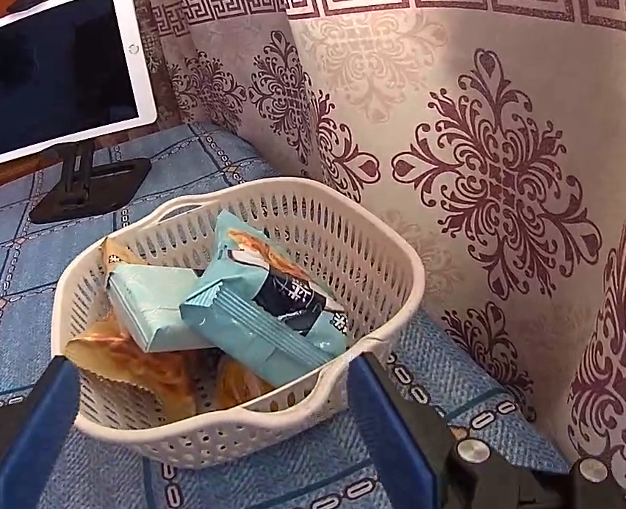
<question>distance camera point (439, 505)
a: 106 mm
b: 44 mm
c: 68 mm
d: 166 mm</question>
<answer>c</answer>
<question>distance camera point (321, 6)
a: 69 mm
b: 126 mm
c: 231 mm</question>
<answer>c</answer>
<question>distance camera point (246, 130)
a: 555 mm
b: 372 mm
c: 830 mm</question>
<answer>a</answer>
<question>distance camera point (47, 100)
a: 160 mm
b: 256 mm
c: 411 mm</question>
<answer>c</answer>
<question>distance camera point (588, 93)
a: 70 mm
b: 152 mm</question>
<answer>b</answer>
